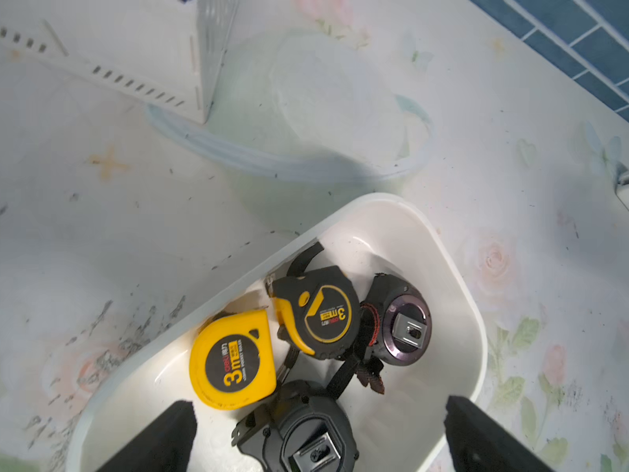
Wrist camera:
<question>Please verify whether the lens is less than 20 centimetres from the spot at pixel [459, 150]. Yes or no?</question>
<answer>No.</answer>
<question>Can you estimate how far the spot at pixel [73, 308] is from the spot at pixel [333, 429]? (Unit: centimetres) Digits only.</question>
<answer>18.8</answer>
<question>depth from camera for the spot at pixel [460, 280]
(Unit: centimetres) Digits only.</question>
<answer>19.6</answer>
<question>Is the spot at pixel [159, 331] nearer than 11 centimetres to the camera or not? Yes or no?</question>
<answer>No.</answer>
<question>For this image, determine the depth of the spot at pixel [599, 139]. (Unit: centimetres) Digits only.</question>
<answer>42.5</answer>
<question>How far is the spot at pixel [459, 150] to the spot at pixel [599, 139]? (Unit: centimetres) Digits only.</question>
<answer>31.4</answer>
